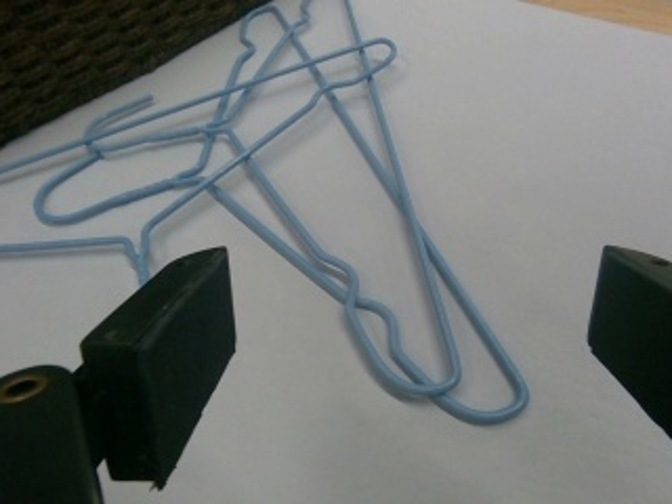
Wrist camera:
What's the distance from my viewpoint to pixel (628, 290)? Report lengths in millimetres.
83

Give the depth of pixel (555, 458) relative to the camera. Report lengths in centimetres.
16.4

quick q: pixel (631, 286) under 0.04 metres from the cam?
No

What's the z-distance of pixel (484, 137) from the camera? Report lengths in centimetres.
27.7

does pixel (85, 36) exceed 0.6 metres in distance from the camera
No

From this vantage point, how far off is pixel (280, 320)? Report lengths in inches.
8.6

